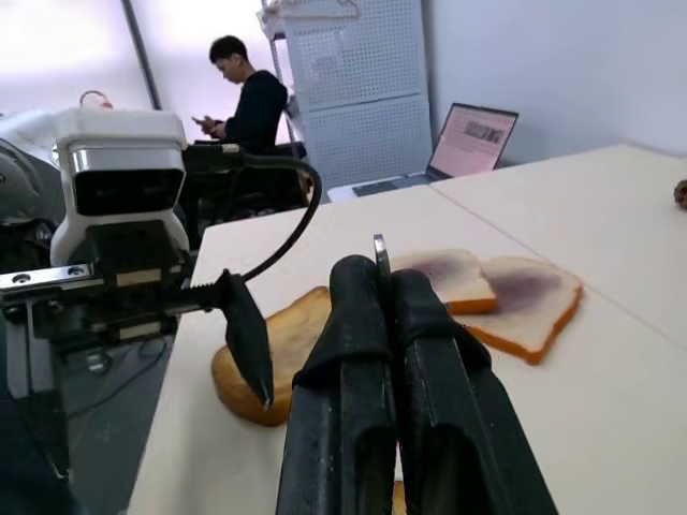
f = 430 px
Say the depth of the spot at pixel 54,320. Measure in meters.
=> 0.184
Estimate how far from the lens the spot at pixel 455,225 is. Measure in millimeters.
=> 560
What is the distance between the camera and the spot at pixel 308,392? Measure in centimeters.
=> 6.5
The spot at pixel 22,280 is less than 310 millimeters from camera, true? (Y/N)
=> Y
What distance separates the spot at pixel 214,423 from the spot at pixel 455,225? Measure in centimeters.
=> 39.1
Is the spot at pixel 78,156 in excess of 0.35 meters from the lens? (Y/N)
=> N
